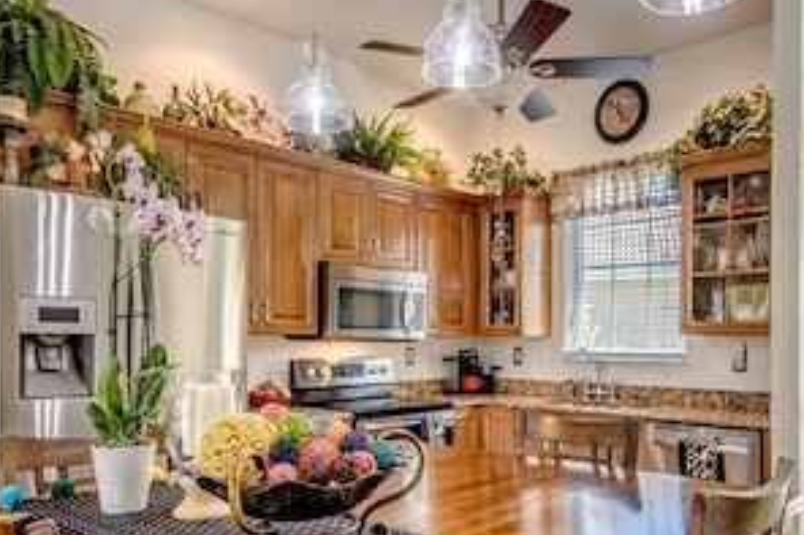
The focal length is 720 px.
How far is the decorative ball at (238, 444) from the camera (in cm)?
134.4
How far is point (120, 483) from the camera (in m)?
1.590
